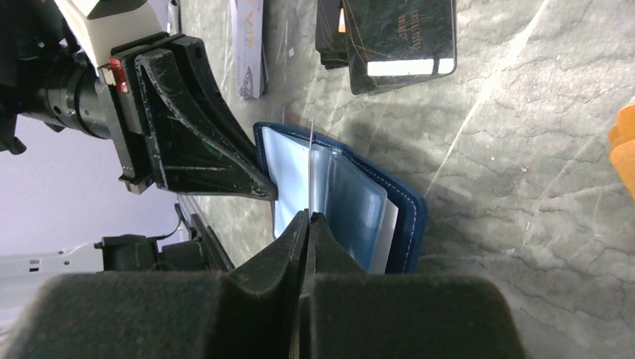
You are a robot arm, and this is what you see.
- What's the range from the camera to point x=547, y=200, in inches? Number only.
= 3.8
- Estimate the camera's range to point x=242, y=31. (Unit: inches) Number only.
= 10.4
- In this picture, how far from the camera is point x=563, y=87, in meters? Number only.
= 0.089
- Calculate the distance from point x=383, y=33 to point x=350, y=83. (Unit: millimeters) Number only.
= 28
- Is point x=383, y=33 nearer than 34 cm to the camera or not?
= Yes.
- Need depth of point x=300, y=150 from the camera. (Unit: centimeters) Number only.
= 18.2
